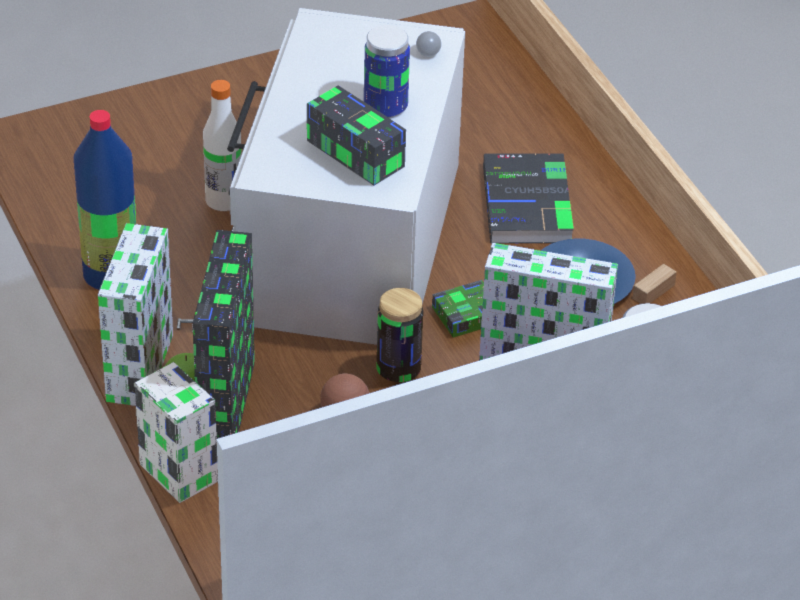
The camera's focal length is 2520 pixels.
Distance of the surface at (x=414, y=255) relative to the jar at (x=387, y=69)? Answer in meters. Just the number.

0.28

Which one is closer up, the surface at (x=749, y=304) or the bottle at (x=217, y=150)?

surface at (x=749, y=304)

What depth does the camera see the surface at (x=273, y=44) at? Answer in meters. Just the number.

5.94

Is the box at (x=135, y=311) nearer to the camera than the surface at (x=174, y=106), or the other way round?

box at (x=135, y=311)

7 m: is the surface at (x=563, y=494) farther than that from the camera?

no

